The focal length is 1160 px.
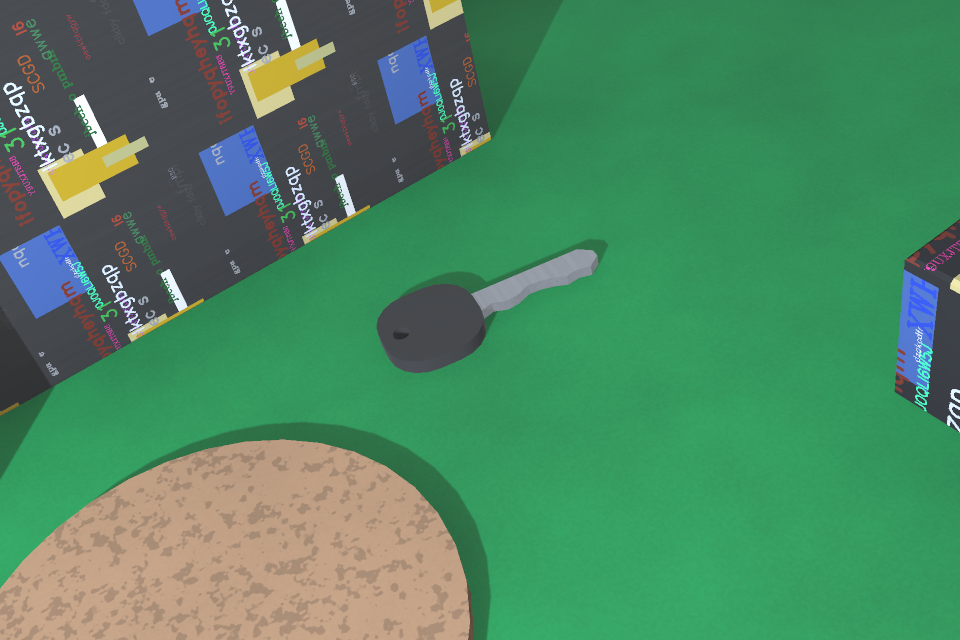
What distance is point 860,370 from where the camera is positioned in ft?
0.786

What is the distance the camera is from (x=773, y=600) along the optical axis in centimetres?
20.5

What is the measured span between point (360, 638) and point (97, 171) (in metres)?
0.123

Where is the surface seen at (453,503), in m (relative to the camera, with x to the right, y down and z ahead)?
(-0.005, 0.037, 0.234)

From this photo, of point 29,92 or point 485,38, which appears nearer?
point 29,92

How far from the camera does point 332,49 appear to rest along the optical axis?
11.07 inches

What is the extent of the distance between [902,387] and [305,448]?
123 millimetres

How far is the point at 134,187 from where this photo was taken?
26.9cm

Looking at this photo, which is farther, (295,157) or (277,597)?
(295,157)

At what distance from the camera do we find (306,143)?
0.290 meters

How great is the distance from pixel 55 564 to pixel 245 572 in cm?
4.2

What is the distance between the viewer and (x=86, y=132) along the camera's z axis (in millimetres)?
256

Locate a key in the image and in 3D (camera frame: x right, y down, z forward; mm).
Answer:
(459, 315), at (-5, -1, 269)

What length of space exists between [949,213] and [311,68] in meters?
0.154

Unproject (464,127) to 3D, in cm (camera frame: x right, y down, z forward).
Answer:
(-0.4, -5.2, 31.7)

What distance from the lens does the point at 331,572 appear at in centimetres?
22.3

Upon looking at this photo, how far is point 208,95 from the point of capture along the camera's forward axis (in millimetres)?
268

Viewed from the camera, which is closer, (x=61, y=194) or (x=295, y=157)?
(x=61, y=194)
